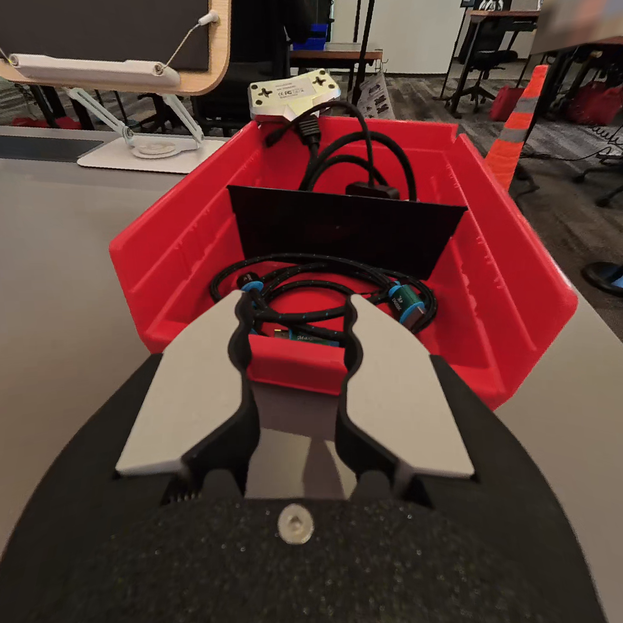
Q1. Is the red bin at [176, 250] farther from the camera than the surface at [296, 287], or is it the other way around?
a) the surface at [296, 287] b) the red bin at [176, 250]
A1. a) the surface at [296, 287]

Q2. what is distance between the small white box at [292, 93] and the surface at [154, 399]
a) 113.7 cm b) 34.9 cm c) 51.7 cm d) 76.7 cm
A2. b) 34.9 cm

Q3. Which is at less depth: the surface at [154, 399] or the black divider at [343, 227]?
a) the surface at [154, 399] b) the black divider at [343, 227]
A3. a) the surface at [154, 399]

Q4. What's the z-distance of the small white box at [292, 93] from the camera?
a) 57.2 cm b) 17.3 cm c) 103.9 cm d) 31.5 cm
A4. d) 31.5 cm

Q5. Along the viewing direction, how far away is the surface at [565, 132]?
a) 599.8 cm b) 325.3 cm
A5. b) 325.3 cm

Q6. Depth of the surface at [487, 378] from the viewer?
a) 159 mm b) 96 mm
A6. a) 159 mm

